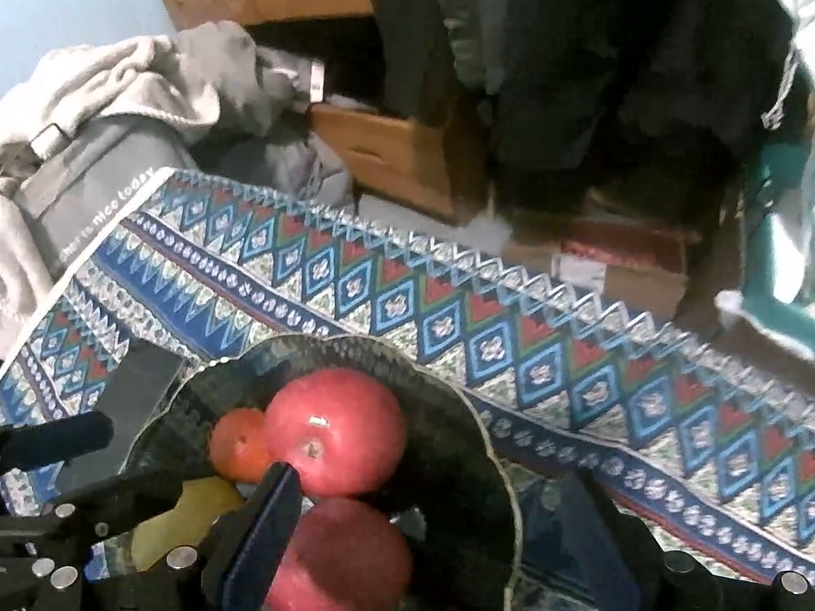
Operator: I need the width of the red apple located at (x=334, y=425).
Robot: Around 7.3 cm.
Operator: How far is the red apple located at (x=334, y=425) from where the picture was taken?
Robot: Around 20.6 cm.
